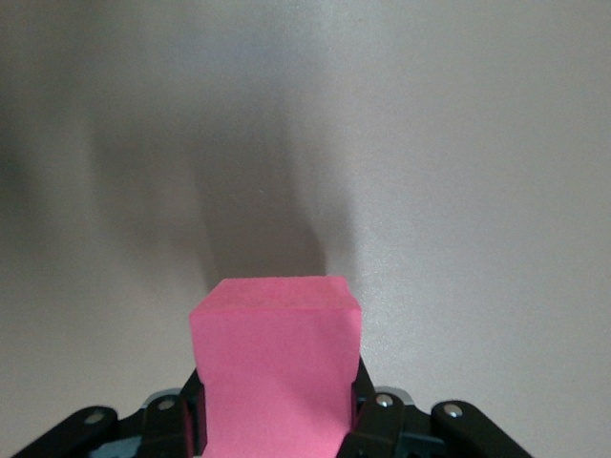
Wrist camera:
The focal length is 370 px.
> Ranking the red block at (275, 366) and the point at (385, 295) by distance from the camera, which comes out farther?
The point at (385, 295)
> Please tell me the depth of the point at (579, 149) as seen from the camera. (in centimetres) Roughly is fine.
Around 22 cm
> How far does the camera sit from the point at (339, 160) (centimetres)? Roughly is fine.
Around 21 cm
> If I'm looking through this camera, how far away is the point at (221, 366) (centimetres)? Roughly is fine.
Around 12 cm
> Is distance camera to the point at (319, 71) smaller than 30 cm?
Yes
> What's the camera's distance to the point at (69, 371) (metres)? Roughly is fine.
Around 0.22 m
